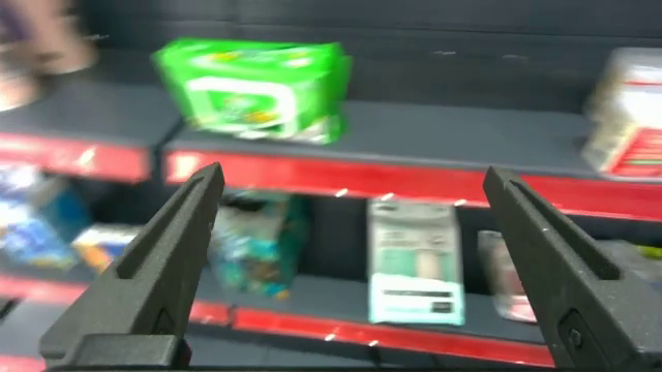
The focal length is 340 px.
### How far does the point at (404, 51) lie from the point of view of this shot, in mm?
574

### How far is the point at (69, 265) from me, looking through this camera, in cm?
70.4

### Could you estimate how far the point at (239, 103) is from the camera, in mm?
369

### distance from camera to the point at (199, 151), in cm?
39.6

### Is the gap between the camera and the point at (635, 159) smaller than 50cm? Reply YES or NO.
YES.

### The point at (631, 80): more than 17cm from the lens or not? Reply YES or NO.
YES.

